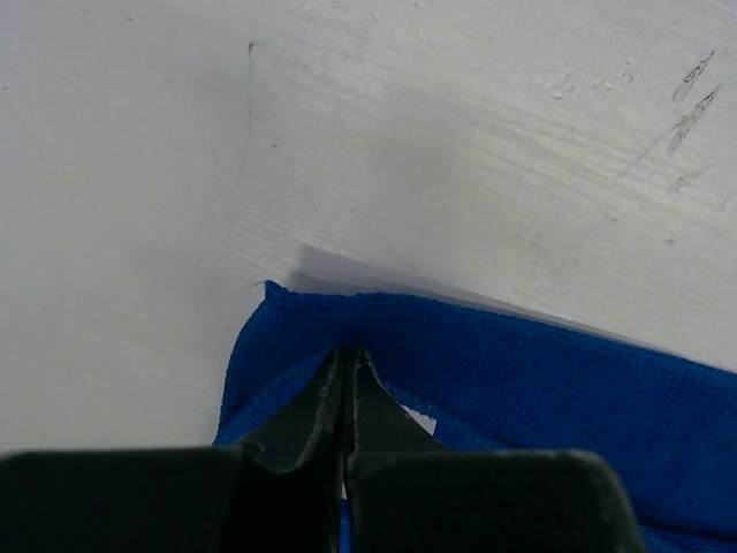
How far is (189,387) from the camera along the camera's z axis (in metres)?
0.164

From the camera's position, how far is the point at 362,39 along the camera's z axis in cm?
12.4

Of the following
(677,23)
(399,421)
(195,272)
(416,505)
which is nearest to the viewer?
(416,505)

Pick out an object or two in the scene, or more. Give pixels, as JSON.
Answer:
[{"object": "small white label", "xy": [426, 422]}]

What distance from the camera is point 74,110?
138mm

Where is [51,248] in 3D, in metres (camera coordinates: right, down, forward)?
(-0.112, -0.011, 0.153)

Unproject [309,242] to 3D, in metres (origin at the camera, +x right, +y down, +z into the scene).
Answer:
(-0.021, -0.012, 0.143)

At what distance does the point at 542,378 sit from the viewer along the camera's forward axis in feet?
0.465

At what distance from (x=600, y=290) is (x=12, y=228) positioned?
0.197 metres

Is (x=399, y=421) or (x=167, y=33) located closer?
(x=399, y=421)

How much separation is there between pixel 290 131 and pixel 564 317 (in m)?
0.103

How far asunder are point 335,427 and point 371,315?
0.195 ft

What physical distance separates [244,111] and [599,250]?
0.376 ft

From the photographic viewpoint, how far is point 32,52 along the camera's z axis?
0.134 meters

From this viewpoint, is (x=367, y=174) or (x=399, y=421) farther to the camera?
(x=367, y=174)

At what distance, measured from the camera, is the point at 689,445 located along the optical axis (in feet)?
0.474

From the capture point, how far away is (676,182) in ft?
0.418

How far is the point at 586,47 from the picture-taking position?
119 mm
